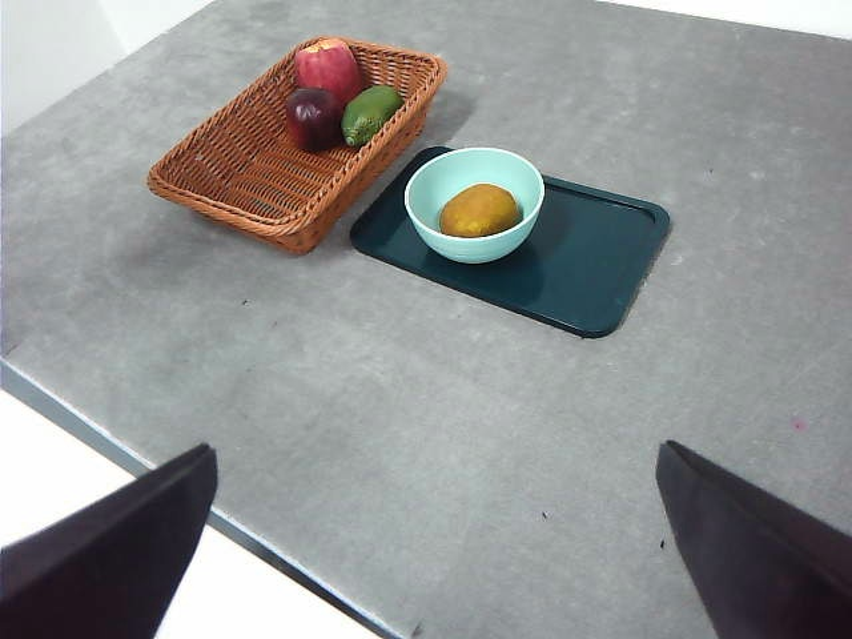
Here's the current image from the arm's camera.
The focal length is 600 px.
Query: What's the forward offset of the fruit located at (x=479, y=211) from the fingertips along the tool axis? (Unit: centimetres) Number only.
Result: 41.3
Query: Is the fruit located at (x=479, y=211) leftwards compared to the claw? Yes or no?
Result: no
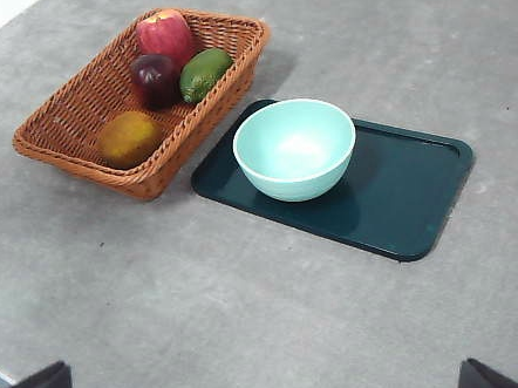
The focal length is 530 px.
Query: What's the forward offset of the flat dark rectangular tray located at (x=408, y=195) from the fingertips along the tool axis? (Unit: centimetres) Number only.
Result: 40.4
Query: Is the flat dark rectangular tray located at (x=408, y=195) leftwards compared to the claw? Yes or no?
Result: no
